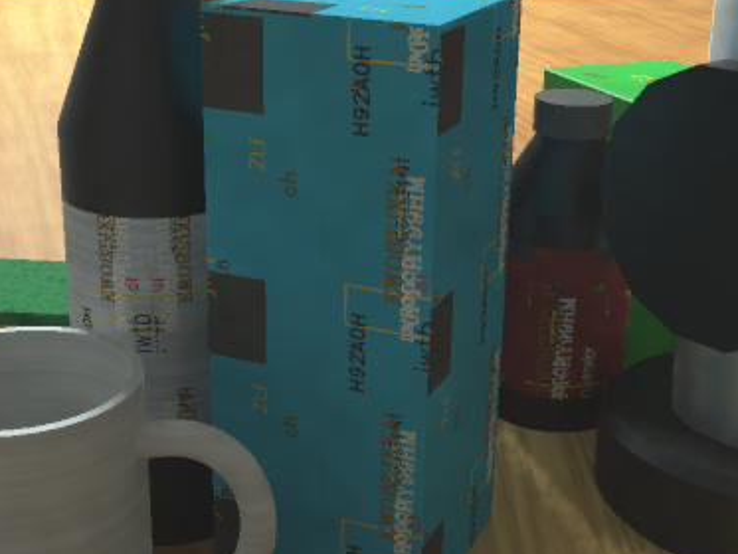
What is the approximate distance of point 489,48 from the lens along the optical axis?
0.357 m

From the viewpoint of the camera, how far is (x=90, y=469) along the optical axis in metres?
0.324

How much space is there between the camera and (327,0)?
354mm

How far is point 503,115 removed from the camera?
14.95 inches

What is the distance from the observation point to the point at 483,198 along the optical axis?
375mm

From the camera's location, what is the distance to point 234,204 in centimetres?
36.1

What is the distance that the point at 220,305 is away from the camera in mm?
374

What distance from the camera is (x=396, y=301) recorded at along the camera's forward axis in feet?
1.147

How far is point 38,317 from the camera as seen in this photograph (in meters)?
0.512
